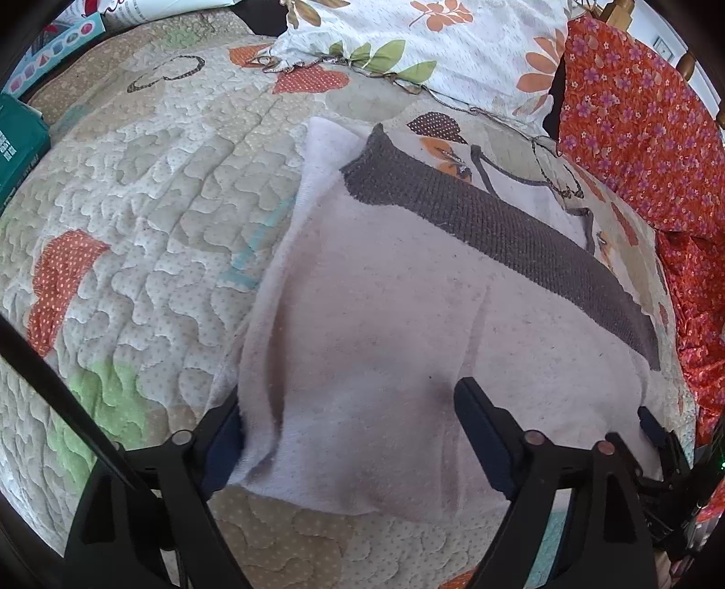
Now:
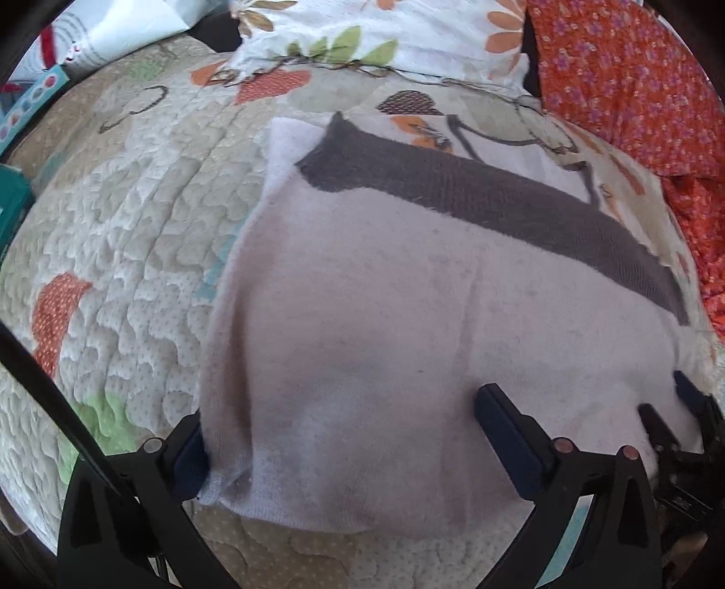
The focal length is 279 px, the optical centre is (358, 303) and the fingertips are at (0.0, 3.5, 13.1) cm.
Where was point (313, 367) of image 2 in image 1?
[343, 360]
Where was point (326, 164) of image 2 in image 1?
[365, 176]
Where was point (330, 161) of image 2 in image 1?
[369, 174]
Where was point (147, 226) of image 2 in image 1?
[175, 198]
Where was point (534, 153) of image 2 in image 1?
[543, 195]
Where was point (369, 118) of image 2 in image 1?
[401, 135]
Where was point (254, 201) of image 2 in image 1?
[289, 196]
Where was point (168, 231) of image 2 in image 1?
[197, 208]
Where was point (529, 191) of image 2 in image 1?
[535, 231]
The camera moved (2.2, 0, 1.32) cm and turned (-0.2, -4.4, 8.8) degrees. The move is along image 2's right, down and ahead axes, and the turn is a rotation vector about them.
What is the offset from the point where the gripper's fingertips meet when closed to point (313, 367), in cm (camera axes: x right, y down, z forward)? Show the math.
In image 1: (343, 360)
Lens distortion: small
Corrected for the turn = (343, 360) rotated by (0.2, 4.4, -8.8) degrees = (373, 359)
Parallax in x = 373 - 313 = 60 px
Pixels from centre = 373 - 358 = 15 px
Depth = (focal length * move right - pixels from centre * move ahead) / parallax = (279 * 2.2 - 15 * 1.32) / 60 = (613.8 - 19.8) / 60 = 594 / 60 = 9.9 cm
Right of the camera = (x - centre x) * depth / focal length = (313 - 358) * 9.9 / 279 = -1.6 cm
Down from the camera = (y - centre y) * depth / focal length = (367 - 303) * 9.9 / 279 = 2.3 cm
From the fingertips = (right, down, depth) - fingertips = (-1.6, 2.3, 9.9) - (0.0, 3.5, 13.1) = (-1.6, -1.2, -3.2) cm
Between the fingers? no
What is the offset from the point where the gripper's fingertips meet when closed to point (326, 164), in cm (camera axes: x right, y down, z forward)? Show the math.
In image 1: (365, 176)
Lens distortion: small
Corrected for the turn = (365, 176) rotated by (0.2, 4.4, -8.8) degrees = (367, 173)
Parallax in x = 367 - 326 = 41 px
Pixels from centre = 367 - 358 = 9 px
Depth = (focal length * move right - pixels from centre * move ahead) / parallax = (279 * 2.2 - 9 * 1.32) / 41 = (613.8 - 11.88) / 41 = 601.92 / 41 = 14.7 cm
Right of the camera ~ -1.9 cm
Down from the camera ~ -8.1 cm
From the fingertips = (right, down, depth) - fingertips = (-1.9, -8.1, 14.7) - (0.0, 3.5, 13.1) = (-1.9, -11.6, 1.6) cm
Between the fingers? no
